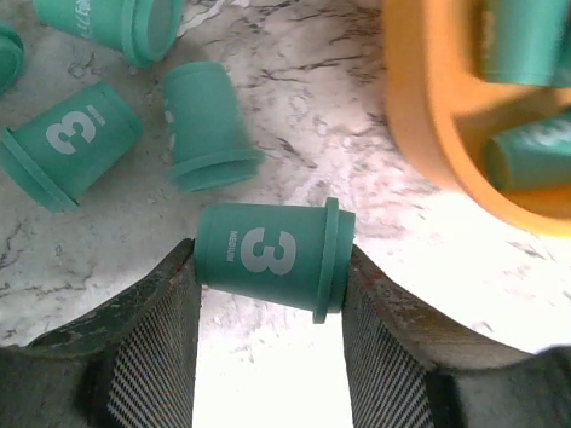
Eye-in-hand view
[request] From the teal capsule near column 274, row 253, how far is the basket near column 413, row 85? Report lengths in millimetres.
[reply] 72 mm
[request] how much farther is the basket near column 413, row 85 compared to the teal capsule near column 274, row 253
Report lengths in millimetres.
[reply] 23 mm
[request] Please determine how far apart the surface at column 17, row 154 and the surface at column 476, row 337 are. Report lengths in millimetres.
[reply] 139 mm
